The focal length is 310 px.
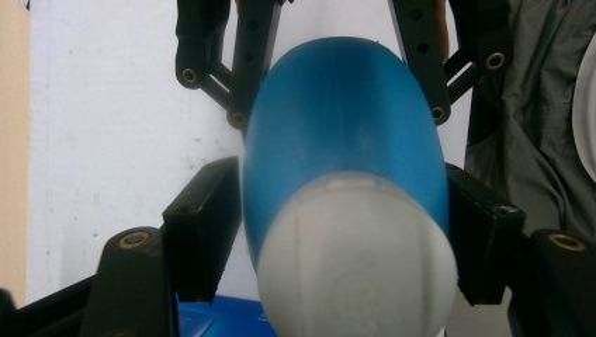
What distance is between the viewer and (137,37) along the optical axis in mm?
344

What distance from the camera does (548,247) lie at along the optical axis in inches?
2.49

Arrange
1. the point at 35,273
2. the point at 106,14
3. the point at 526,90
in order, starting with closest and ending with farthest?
1. the point at 106,14
2. the point at 35,273
3. the point at 526,90

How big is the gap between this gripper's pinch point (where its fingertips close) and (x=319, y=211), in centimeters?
6.1

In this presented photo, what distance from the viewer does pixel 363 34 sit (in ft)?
1.043

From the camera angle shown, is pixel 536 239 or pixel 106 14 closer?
pixel 536 239

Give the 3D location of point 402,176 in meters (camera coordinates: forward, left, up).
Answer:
(0.063, -0.022, -0.002)

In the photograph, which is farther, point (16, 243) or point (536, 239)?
point (16, 243)

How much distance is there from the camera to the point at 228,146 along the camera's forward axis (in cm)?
33.8

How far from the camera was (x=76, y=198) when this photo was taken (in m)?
0.363

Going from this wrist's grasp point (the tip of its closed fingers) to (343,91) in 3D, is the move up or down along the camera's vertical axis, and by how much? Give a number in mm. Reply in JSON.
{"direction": "up", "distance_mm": 23}

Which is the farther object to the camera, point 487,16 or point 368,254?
point 487,16

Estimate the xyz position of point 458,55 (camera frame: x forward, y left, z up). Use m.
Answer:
(0.099, -0.052, 0.037)

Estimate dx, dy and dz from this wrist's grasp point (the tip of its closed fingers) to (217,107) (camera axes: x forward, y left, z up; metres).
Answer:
(0.224, 0.099, 0.075)

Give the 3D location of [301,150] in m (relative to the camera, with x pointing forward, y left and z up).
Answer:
(0.064, -0.001, 0.004)

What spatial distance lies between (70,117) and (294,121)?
1.304 ft

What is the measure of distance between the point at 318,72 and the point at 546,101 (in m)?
0.467

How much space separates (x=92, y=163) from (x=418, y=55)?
38.7 centimetres

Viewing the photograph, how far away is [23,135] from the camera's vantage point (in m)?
0.366

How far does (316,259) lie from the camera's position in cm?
5.1

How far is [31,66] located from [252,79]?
1.335ft

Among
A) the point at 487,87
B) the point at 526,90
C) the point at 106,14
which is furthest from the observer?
the point at 487,87

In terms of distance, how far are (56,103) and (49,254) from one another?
18.5 centimetres

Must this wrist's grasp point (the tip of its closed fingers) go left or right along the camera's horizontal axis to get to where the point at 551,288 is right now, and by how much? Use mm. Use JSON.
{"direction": "right", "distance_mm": 37}

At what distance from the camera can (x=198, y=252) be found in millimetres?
71

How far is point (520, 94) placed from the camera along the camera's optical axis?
0.408 m

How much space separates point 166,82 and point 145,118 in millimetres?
48
